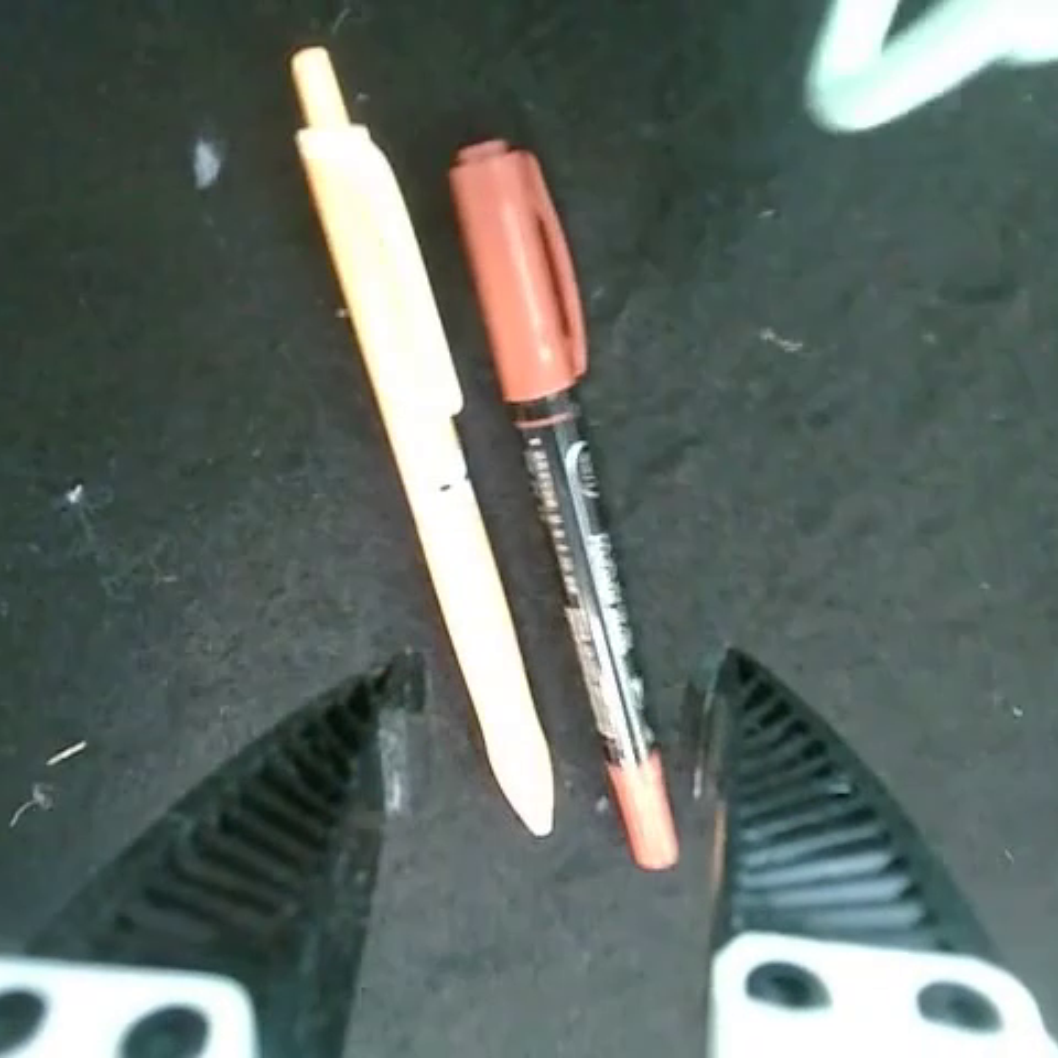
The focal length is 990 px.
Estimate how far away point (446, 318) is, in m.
0.180
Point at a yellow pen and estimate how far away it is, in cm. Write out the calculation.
Location: (419, 419)
Endpoints: (313, 46), (548, 831)
Size in pixels = sqrt((548 - 313)**2 + (831 - 46)**2) = 819 px
Actual size ~ 15.6 cm
Depth = focal length * actual size / size in pixels = 990 * 15.6 / 819 = 18.9 cm
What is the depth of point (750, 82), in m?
0.176
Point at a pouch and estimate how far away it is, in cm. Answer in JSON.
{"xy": [946, 47], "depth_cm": 17.8}
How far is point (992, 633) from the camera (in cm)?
21.3
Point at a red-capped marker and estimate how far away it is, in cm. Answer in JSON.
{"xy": [563, 505], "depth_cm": 18.8}
